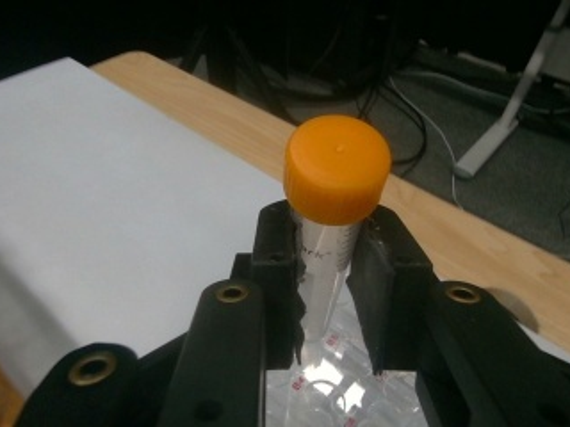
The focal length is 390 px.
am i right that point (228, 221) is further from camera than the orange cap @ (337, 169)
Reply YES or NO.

YES

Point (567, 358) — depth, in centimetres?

23.8 centimetres from the camera.

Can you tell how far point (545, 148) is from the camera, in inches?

56.0 inches, roughly.

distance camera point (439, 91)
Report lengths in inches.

Around 66.4 inches.

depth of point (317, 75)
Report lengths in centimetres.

That's 149.7 centimetres.

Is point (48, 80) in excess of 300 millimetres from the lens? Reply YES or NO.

YES

